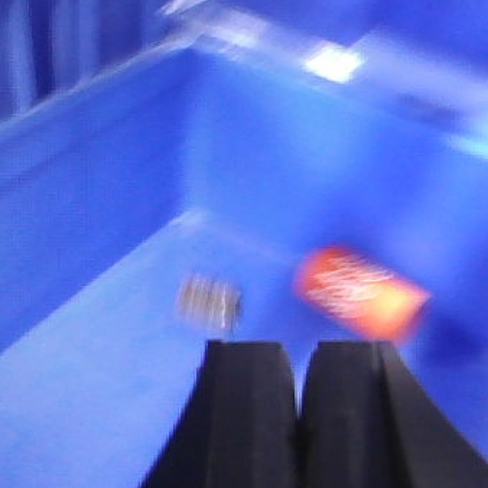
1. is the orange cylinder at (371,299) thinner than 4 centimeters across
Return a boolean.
False
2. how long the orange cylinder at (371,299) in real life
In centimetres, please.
10.2
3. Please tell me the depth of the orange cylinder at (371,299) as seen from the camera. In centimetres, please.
53.5
